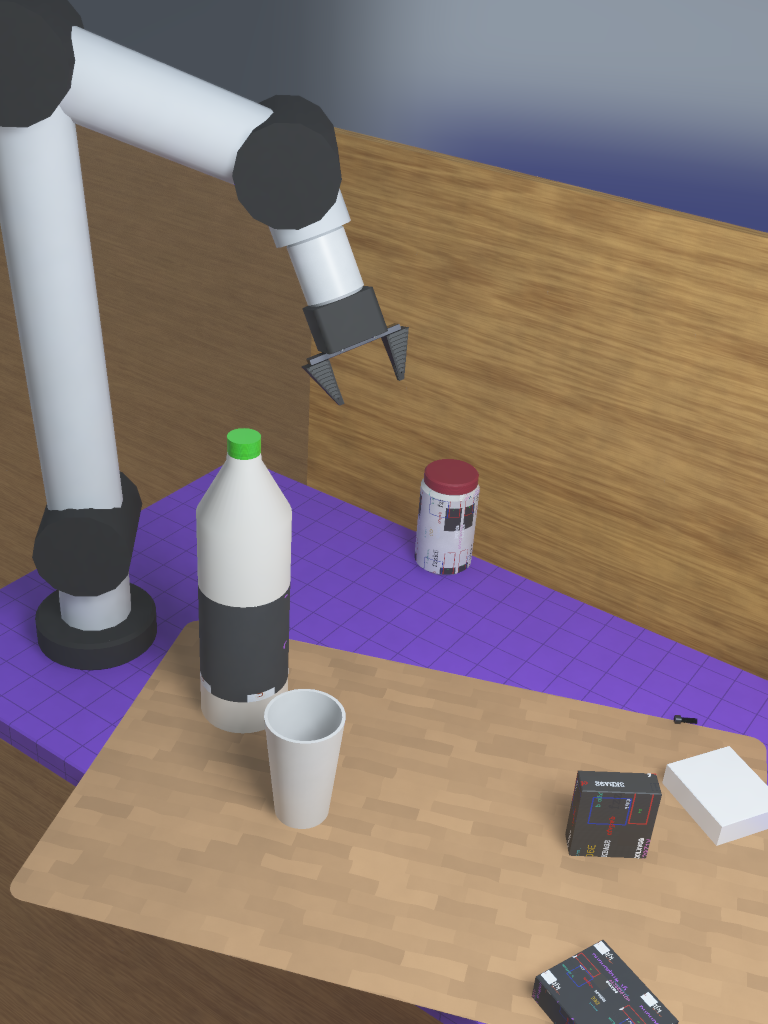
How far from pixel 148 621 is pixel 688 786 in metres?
0.577

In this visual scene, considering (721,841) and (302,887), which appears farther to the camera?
(721,841)

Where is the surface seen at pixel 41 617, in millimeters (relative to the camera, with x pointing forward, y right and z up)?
(1271, -364, -112)

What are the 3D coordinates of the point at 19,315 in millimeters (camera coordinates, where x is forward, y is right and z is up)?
(1083, -330, 178)

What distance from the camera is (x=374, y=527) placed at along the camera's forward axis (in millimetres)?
1528

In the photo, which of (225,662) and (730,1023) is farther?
(225,662)

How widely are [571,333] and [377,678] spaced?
19.99 inches

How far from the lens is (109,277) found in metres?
4.394

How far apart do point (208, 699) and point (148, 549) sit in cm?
32.5

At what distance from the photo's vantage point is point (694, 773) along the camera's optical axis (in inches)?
44.93

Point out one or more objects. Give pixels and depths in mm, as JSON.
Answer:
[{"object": "jar", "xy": [447, 517], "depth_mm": 1395}, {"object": "bottle", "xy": [243, 588], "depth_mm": 1096}]

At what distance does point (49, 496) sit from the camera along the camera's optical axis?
118.5 cm

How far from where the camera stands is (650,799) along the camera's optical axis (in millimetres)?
1041

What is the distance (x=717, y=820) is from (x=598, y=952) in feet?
0.657

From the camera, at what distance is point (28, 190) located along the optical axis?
1.011m

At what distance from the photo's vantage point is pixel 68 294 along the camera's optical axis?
1.067 m

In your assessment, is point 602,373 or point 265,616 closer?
point 265,616

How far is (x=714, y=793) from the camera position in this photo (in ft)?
3.674
